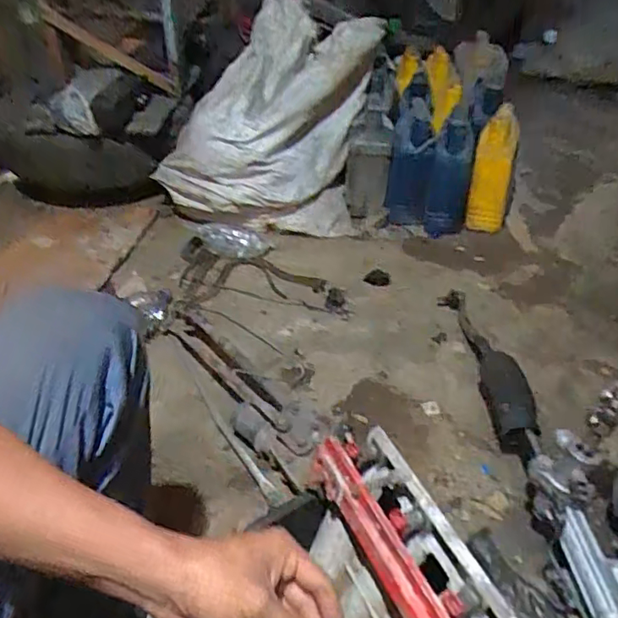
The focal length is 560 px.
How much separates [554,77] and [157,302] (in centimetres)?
167.8

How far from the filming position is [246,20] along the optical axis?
1.342 metres

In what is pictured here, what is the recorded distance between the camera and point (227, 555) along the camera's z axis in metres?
0.378

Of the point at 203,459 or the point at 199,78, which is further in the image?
the point at 199,78

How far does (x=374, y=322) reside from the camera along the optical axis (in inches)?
45.58

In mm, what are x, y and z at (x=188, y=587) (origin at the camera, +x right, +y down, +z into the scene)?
(-78, 181, 359)

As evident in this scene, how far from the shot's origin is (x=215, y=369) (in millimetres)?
1068

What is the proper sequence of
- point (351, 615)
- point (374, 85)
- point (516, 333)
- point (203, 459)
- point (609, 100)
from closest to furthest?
point (351, 615) → point (203, 459) → point (516, 333) → point (374, 85) → point (609, 100)

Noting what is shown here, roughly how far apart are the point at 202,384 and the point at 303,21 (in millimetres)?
877

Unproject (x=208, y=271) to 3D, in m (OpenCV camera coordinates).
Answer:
(-0.232, -0.085, 1.289)

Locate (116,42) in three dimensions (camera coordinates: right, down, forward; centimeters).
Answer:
(-49.7, -68.6, 145.2)

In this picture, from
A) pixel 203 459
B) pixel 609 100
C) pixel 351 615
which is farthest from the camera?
pixel 609 100

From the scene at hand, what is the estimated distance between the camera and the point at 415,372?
1.055m

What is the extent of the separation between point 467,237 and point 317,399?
0.635 meters

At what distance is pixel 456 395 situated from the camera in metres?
1.006

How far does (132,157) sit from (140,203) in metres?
0.116

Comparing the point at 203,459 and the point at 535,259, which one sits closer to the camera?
the point at 203,459

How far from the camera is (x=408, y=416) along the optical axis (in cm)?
99.8

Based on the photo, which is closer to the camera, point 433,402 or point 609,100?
point 433,402

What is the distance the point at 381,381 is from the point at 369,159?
0.640m

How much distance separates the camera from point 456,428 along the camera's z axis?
96.7 cm

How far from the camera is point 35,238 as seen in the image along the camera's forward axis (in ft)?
4.539

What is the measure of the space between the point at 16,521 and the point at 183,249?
1.039 metres
